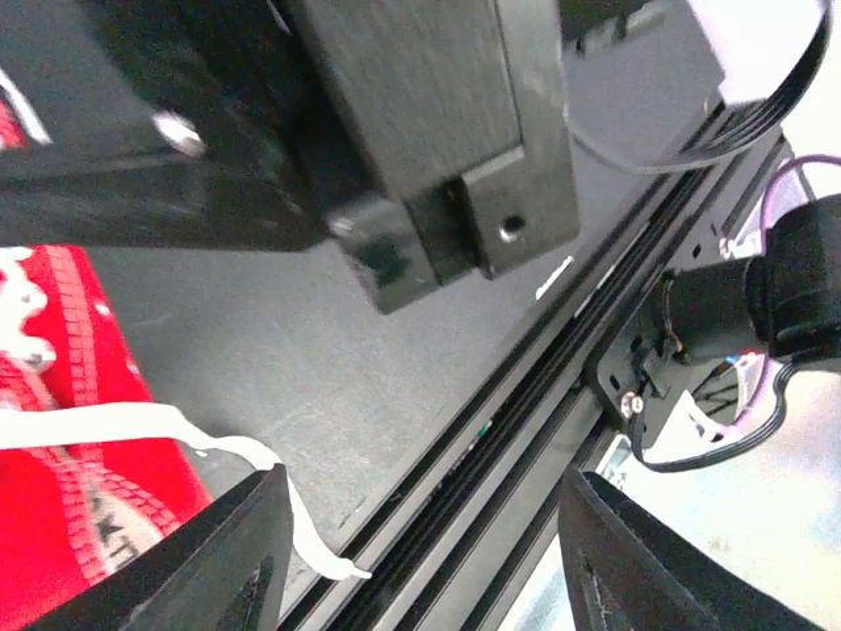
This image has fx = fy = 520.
If the gripper always grabs whichever remaining object is closest to the camera, would it grab the shoe at x=61, y=434 later than the black rail at x=552, y=434?
no
From the camera's view, which way should the black rail at x=552, y=434 not be slid if it is meant to get closer to the shoe at x=61, y=434 sideways: left or right?
right
Pushing the shoe at x=61, y=434 over toward the black rail at x=552, y=434: right or left, camera view?
right
